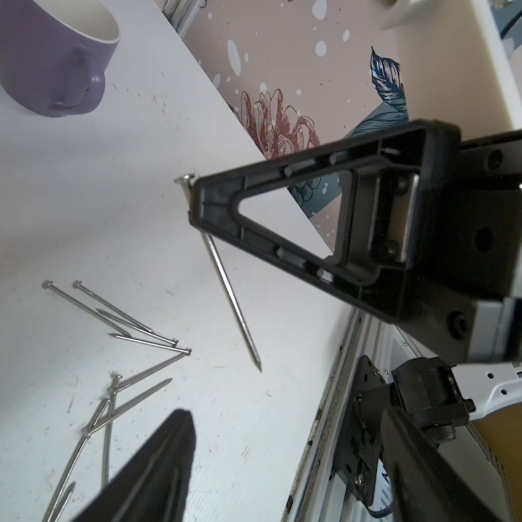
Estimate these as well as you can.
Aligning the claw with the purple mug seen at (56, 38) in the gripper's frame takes 19.2 cm to the left and 12.8 cm up.
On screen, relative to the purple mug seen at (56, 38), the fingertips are lower.
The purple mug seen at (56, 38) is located 32.4 cm from the end effector's fingertips.
